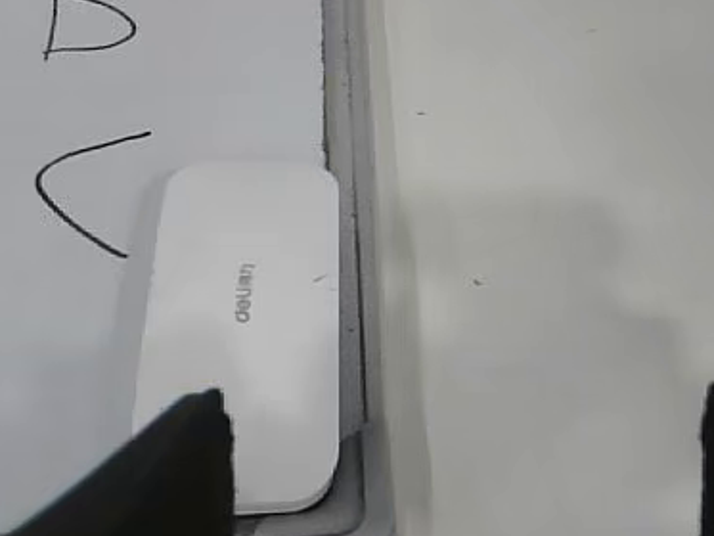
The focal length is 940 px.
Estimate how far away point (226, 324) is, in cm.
30.3
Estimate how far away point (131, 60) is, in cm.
41.1
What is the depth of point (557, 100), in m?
0.451
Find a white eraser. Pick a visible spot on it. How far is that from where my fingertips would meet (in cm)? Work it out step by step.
Where the fingertips would meet: pixel (464, 448), depth ~ 12.1 cm
White eraser: pixel (242, 307), depth ~ 30.7 cm
Forward = object depth - fingertip depth = 30.7 - 12.1 = 18.6 cm
Right of the fingertips ~ -7.4 cm
Down from the fingertips ~ -0.7 cm
Distance = sqrt(forward**2 + right**2 + down**2) = sqrt(18.6**2 + (-7.4)**2 + (-0.7)**2) = 20.0 cm
